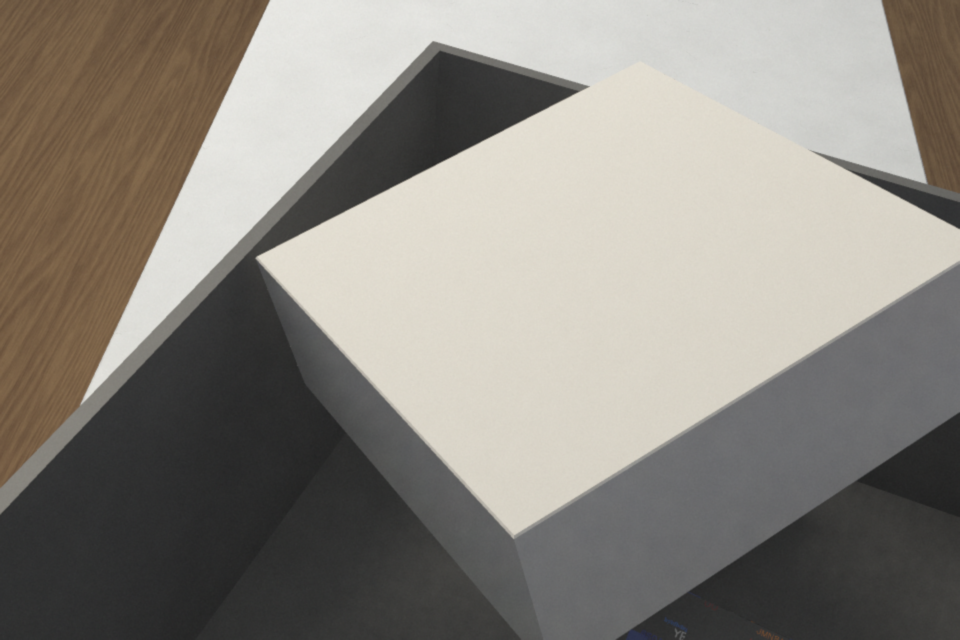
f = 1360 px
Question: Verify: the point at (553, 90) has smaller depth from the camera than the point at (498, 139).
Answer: no

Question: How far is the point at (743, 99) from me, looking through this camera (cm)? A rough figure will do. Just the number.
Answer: 120

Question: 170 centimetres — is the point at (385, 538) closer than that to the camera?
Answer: yes

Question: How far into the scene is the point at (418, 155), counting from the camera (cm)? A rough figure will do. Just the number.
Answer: 81

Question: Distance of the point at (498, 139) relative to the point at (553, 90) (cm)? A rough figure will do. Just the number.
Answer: 12

